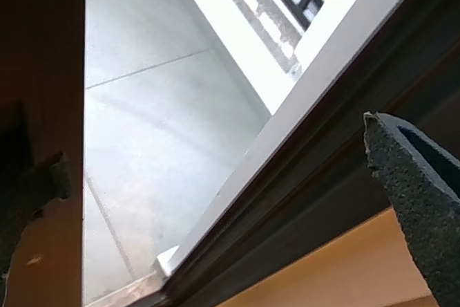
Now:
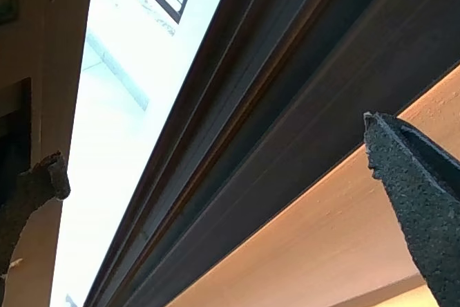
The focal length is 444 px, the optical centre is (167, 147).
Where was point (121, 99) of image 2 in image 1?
[225, 87]
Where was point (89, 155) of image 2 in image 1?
[189, 136]
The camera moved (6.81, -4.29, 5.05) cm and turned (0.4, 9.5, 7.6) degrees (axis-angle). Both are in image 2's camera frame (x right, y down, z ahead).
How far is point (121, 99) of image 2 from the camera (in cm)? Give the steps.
Same point in image 1: (225, 87)
Lens distortion: small
Corrected for the turn = (225, 87) rotated by (-0.4, -9.5, -7.6) degrees = (143, 88)
Parallax in x = 143 − 121 = 22 px
Pixels from centre = 143 − 167 = -24 px
Depth = (focal length × move right − pixels from centre × move ahead) / parallax = (444 × 6.81 − (-24) × 5.05) / 22 = (3023.64 − (-121.2)) / 22 = 3144.84 / 22 = 142.9 cm
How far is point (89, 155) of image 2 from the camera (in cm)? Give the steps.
Same point in image 1: (189, 136)
Lens distortion: small
Corrected for the turn = (189, 136) rotated by (-0.4, -9.5, -7.6) degrees = (114, 141)
Parallax in x = 114 − 89 = 25 px
Pixels from centre = 114 − 167 = -53 px
Depth = (focal length × move right − pixels from centre × move ahead) / parallax = (444 × 6.81 − (-53) × 5.05) / 25 = (3023.64 − (-267.65)) / 25 = 3291.29 / 25 = 131.7 cm
